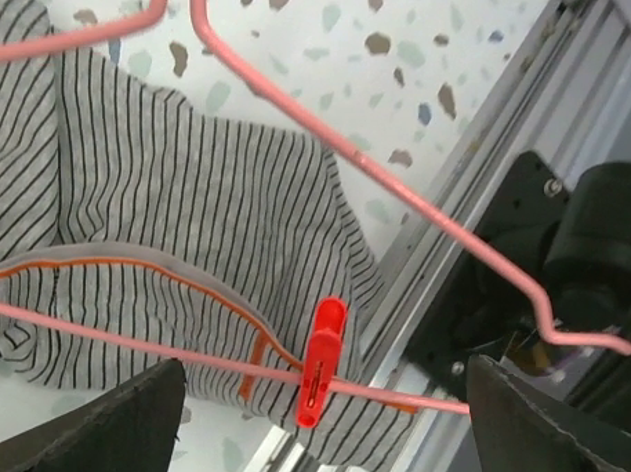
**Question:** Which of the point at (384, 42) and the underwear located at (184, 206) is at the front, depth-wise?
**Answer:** the underwear located at (184, 206)

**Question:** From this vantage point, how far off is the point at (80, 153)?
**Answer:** 29.1 centimetres

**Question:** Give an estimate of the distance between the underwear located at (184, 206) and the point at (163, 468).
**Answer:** 19.4 centimetres

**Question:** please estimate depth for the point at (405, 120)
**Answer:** 38.4 centimetres

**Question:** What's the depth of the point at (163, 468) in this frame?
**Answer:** 12.9 centimetres

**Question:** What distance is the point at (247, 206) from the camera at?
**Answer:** 31.5 centimetres

